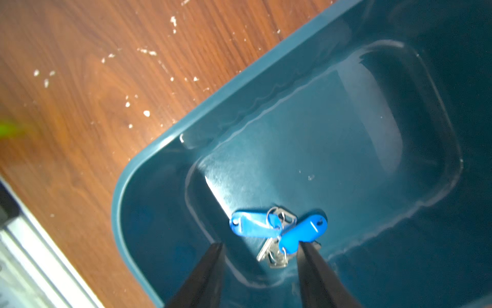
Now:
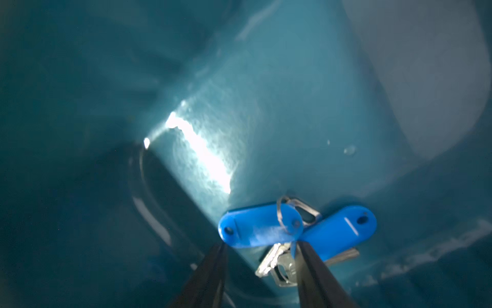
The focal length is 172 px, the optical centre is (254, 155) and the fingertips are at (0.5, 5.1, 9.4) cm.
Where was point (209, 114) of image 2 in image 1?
[235, 151]
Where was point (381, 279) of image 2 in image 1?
[330, 258]
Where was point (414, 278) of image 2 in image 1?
[349, 256]
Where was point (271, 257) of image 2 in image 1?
[266, 246]
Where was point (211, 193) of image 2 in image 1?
[230, 197]
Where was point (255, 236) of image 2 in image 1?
[251, 230]
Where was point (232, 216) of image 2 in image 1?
[238, 214]
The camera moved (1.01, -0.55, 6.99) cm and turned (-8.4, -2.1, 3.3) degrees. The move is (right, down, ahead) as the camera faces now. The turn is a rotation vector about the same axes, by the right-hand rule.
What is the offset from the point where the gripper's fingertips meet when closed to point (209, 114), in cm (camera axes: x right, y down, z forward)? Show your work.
Same point in image 1: (235, 151)
Lens distortion: small
Without the rotation = (235, 151) rotated by (8.4, 2.1, -3.3) degrees = (240, 127)
Shift in x = 240 − 209 = 31 px
Pixels from centre = 240 − 254 = -14 px
Depth = (focal length × move right − pixels from centre × move ahead) / shift = (172 × 1.01 − (-14) × 6.99) / 31 = (173.72 − (-97.86)) / 31 = 271.58 / 31 = 8.8 cm
Right of the camera ≈ -2.3 cm
Down from the camera ≈ -1.9 cm
From the fingertips = (right, down, depth) − fingertips = (-2.3, -1.9, 8.8) − (0.5, 5.1, 9.4) = (-2.8, -7.0, -0.6) cm
Would the fingertips close on that exact spot? no
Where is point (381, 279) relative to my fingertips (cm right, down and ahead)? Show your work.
Same point in image 1: (330, 258)
Lens distortion: small
Without the rotation = (330, 258) rotated by (8.4, 2.1, -3.3) degrees = (337, 223)
Shift in y = 223 − 279 = -56 px
Pixels from centre = 223 − 155 = 68 px
Depth = (focal length × move down − pixels from centre × move ahead) / shift = (172 × (-0.55) − 68 × 6.99) / (-56) = (-94.6 − 475.32) / (-56) = -569.92 / (-56) = 10.2 cm
Right of the camera ≈ 7.5 cm
Down from the camera ≈ 6.9 cm
From the fingertips = (right, down, depth) − fingertips = (7.5, 6.9, 10.2) − (0.5, 5.1, 9.4) = (7.0, 1.8, 0.8) cm
Would the fingertips close on that exact spot? no
